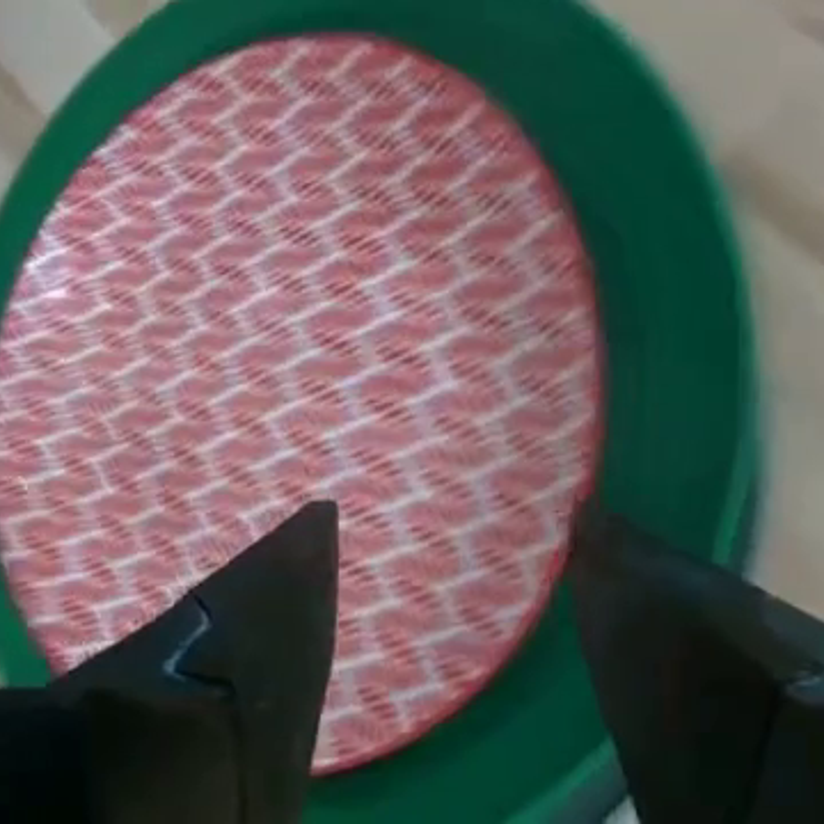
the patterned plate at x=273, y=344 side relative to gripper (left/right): Left.
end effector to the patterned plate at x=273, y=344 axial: 121 mm.
